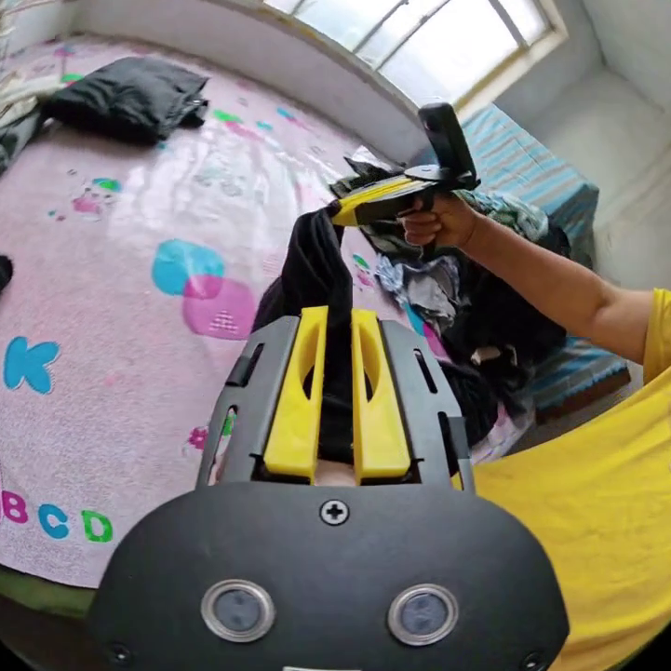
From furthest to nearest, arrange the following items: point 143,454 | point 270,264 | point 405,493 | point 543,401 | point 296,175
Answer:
point 543,401 > point 296,175 > point 270,264 > point 143,454 > point 405,493

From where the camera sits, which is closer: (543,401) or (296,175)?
(296,175)

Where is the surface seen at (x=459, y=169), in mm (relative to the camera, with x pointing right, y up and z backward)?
(153, 198, -259)

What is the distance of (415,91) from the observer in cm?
171.3

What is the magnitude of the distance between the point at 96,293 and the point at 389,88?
2.527 metres

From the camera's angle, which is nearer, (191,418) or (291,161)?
(191,418)

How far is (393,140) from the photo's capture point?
6.530 feet

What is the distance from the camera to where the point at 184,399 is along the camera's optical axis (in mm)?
361

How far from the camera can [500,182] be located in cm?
149.8

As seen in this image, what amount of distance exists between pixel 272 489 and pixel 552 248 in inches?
58.59

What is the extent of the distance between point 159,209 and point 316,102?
197.1 cm

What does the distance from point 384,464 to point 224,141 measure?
105.7 cm

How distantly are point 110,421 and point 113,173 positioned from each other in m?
0.565

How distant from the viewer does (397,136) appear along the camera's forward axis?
195.2cm

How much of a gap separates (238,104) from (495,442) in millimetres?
1977

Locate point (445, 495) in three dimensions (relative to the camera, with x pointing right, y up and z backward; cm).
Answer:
(2.6, -3.8, -5.3)

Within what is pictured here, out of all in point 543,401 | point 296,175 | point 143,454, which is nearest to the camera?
point 143,454

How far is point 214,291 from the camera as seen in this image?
1.548ft

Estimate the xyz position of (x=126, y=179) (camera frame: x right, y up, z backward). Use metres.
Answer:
(-0.499, 0.363, -0.428)

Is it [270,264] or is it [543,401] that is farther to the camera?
[543,401]

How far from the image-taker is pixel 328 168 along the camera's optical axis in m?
1.109

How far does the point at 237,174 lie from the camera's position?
682 mm

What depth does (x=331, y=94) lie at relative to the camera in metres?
1.543
